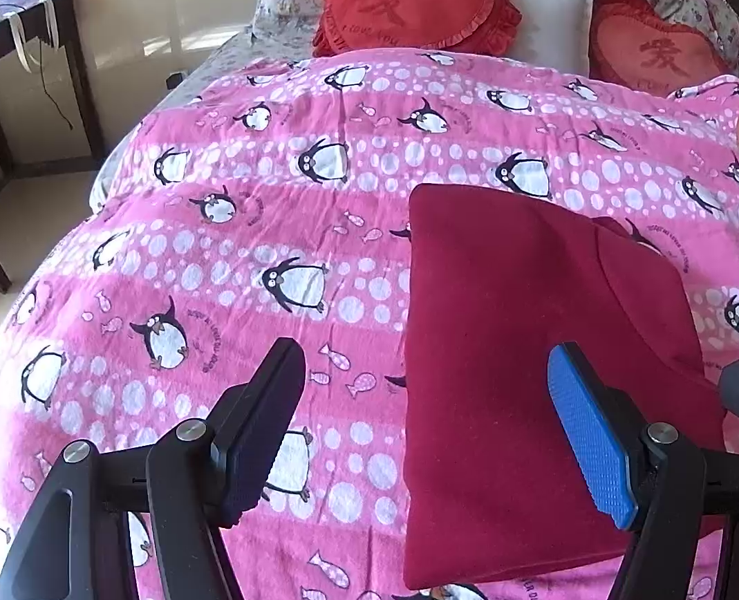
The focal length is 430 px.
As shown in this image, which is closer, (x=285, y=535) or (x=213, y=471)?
(x=213, y=471)

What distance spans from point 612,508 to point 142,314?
1.047ft

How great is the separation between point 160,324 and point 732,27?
4.719ft

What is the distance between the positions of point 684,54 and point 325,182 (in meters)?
0.918

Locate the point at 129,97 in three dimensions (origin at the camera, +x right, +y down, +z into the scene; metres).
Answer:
(-1.001, -0.761, 1.382)

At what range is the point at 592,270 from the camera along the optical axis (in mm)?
241

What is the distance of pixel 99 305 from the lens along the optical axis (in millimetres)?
291

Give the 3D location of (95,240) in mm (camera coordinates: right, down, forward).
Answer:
(-279, -49, 363)

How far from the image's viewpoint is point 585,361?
10.1 cm

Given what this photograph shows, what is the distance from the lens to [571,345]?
0.109 metres

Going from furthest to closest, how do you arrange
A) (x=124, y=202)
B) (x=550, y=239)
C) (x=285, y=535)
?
(x=124, y=202), (x=550, y=239), (x=285, y=535)

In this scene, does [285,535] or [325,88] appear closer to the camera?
[285,535]

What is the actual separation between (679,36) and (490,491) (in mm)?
1096

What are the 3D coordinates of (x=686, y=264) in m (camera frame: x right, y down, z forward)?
(0.276, -0.023, 0.298)

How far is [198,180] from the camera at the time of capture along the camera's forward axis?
40.1 cm

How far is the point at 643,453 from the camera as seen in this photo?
0.223ft

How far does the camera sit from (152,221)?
0.350 meters

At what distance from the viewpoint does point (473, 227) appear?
0.876 ft

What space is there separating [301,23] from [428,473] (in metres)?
1.027

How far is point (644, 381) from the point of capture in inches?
7.33

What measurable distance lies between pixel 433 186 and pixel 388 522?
230 mm

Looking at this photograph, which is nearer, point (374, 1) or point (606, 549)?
point (606, 549)

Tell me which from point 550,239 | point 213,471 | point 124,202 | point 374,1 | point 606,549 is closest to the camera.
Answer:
point 213,471
